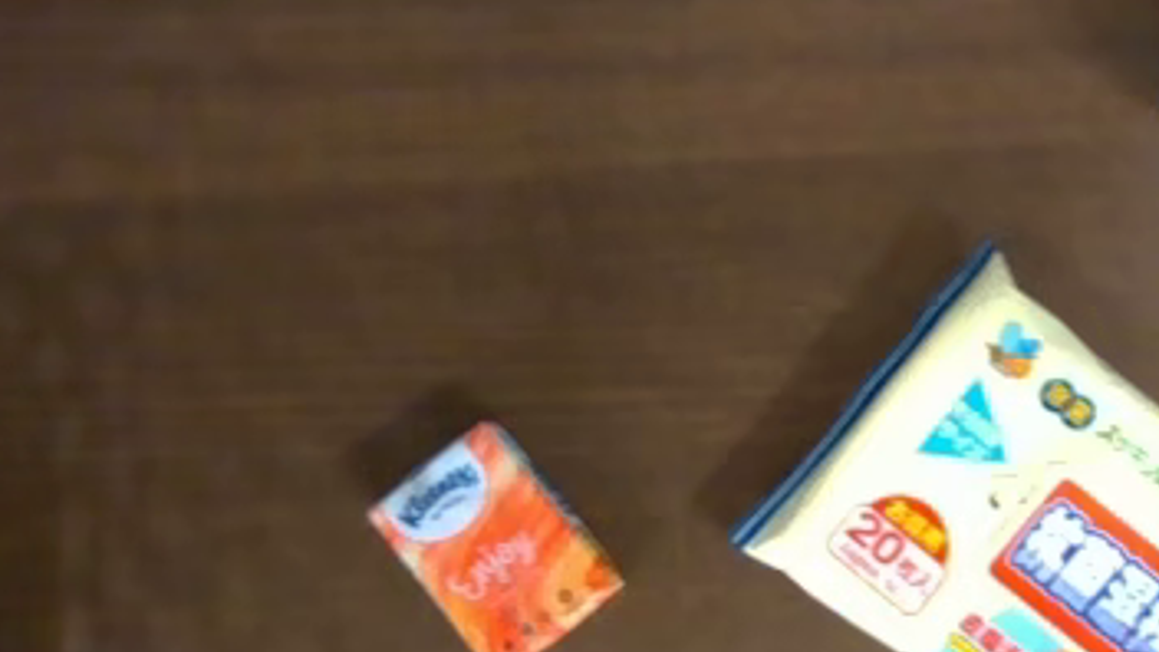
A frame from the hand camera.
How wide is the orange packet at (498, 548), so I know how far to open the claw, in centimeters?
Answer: Just about 7.4 cm.
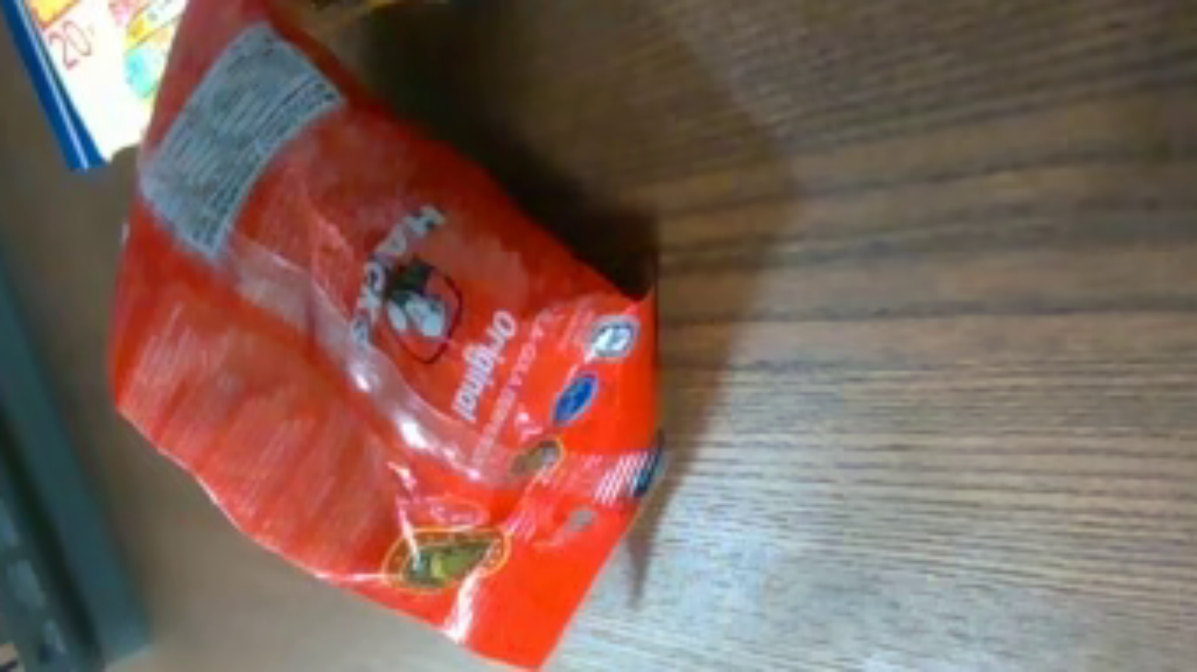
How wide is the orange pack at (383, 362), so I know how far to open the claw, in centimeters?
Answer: Just about 12.7 cm.
